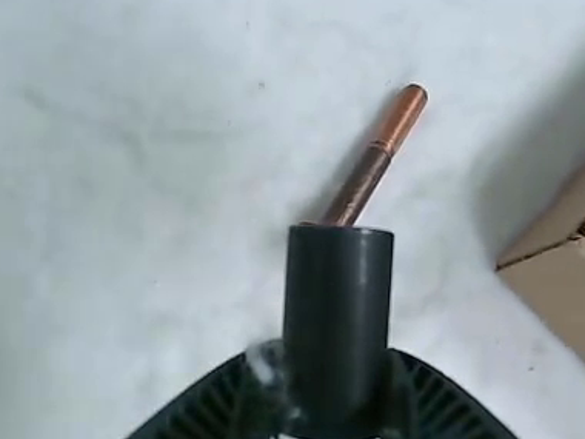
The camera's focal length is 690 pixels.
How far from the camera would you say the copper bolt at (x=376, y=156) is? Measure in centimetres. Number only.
22.3
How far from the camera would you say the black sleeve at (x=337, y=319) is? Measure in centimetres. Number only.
12.0
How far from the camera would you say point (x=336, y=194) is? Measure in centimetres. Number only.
22.7
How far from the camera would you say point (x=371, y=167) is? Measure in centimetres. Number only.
22.2
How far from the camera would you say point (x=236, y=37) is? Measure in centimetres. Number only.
23.8
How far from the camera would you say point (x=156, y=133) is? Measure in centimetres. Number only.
22.8
